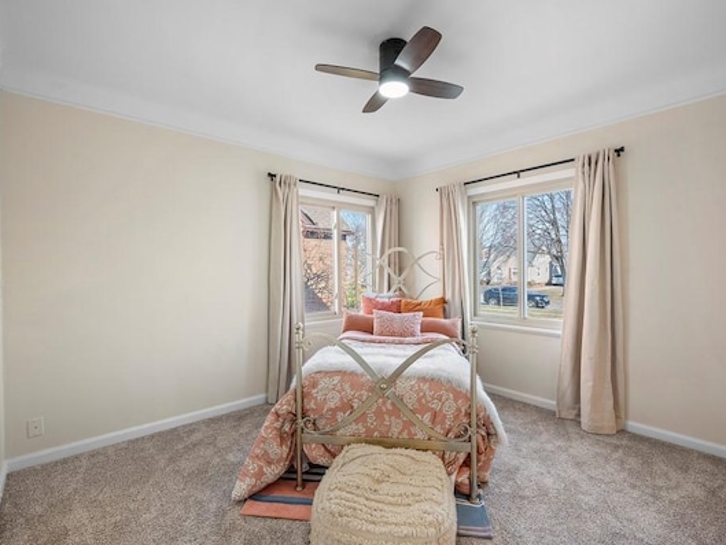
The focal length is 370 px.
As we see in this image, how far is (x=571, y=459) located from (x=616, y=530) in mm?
696

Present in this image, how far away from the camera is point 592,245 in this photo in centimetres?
292

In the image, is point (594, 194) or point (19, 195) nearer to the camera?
point (19, 195)

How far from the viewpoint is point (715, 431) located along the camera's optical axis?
245 cm

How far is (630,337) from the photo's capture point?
112 inches

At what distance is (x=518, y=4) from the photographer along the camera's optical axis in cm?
187

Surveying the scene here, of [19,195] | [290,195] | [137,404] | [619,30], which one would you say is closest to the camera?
[619,30]

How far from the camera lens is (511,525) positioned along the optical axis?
1841 mm

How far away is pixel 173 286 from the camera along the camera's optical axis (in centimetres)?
311

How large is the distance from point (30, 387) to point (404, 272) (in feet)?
11.0

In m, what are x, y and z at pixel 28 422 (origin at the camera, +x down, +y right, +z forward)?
(0.99, -2.20, 2.48)

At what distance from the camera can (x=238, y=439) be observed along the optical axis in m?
2.83

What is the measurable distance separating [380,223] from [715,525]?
11.9 ft

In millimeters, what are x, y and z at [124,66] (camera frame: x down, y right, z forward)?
(-1351, -1564, 2462)

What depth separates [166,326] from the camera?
307 cm

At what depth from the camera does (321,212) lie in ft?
14.0

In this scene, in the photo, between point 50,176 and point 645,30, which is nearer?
point 645,30

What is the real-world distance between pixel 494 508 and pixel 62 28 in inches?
139

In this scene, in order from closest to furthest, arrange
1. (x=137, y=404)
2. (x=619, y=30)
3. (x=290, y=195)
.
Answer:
(x=619, y=30) < (x=137, y=404) < (x=290, y=195)

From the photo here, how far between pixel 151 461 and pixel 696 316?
3.90m

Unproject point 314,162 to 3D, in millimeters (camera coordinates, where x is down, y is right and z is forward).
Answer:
(-1183, -512, 3992)

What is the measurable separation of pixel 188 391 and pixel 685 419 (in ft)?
12.6

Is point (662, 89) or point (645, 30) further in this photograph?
point (662, 89)
